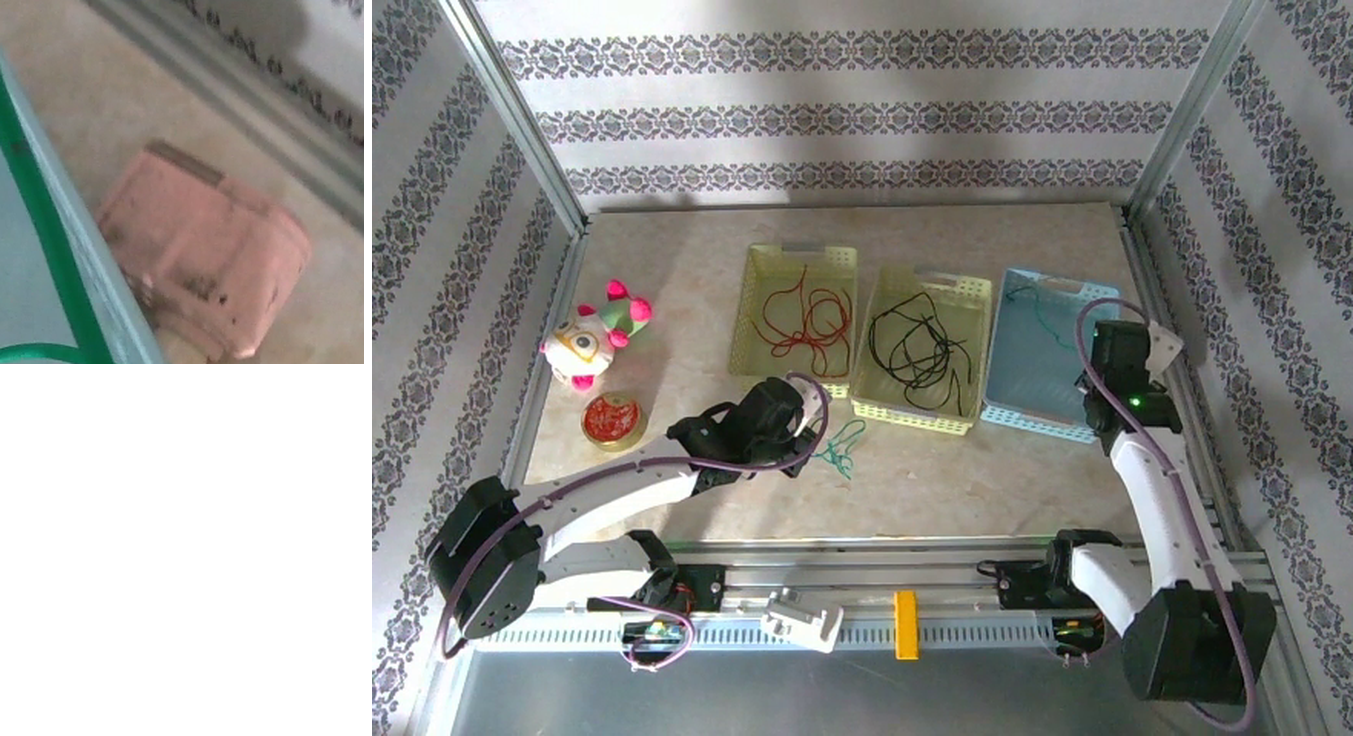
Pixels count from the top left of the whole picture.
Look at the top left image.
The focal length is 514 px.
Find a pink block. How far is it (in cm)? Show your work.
Location: (204, 250)
Edge pixels: (110, 197), (283, 305)
Span in pixels = √((283 - 110)² + (305 - 197)²) = 204 px
True span ≈ 8.5 cm
Depth = focal length · true span / span in pixels = 514 · 8.5 / 204 = 21.4 cm
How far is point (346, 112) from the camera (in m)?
0.324
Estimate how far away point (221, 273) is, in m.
0.202
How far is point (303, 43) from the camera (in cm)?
31.6
